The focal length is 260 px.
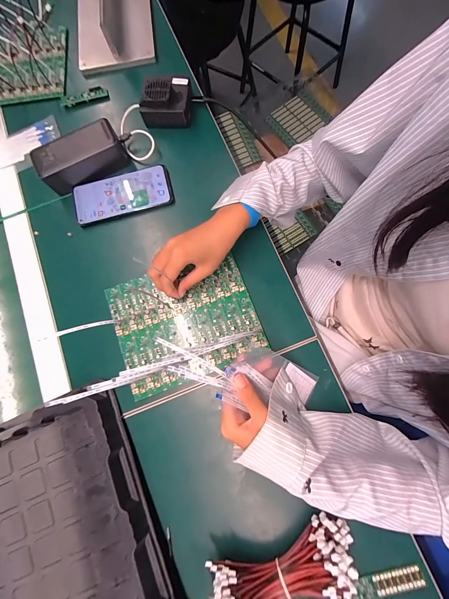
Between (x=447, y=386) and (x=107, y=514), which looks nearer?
(x=447, y=386)

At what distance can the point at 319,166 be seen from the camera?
0.341m

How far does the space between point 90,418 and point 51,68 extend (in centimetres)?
60.5

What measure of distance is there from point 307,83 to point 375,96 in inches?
32.18

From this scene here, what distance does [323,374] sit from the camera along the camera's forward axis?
354 millimetres

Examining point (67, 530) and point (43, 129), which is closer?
point (67, 530)

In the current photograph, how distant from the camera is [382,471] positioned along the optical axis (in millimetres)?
286

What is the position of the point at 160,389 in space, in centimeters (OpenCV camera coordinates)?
(-8.7, 12.3, 35.6)

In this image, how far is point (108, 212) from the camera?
412 millimetres

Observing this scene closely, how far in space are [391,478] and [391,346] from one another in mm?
195

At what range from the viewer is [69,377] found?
1.238 feet

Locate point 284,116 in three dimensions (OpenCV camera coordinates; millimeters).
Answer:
(190, -581, 826)

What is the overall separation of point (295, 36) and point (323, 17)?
234 millimetres

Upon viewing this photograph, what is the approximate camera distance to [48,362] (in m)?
0.376

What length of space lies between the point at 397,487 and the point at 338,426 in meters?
0.077

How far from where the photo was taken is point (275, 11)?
1112 mm

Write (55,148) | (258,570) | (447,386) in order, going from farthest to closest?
(55,148) > (258,570) > (447,386)

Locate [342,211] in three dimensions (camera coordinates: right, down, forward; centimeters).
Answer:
(15.2, -11.2, 33.3)

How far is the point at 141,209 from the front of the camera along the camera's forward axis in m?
0.414

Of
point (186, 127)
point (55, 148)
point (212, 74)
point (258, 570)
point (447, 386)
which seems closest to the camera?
point (447, 386)

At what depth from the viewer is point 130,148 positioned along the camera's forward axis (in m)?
0.450

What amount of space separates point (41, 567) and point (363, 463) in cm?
40.5

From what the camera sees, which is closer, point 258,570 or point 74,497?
point 258,570
